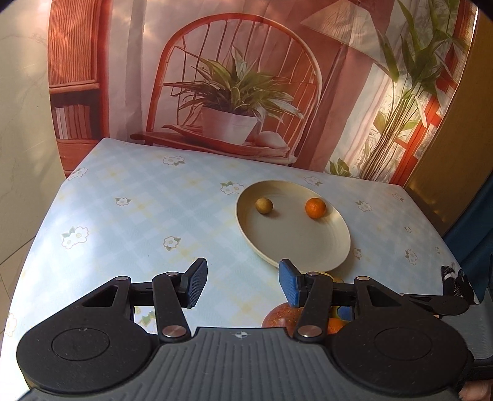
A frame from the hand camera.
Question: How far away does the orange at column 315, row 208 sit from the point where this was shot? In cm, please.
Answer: The depth is 38.7cm.

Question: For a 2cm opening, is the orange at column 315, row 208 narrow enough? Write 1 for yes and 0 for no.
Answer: 0

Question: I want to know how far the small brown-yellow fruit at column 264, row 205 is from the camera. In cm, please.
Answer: It's about 36.9cm away.

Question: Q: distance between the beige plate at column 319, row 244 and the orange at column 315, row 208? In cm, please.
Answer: Straight line: 6.5cm.

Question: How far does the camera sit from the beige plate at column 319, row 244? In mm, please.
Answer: Approximately 362mm.

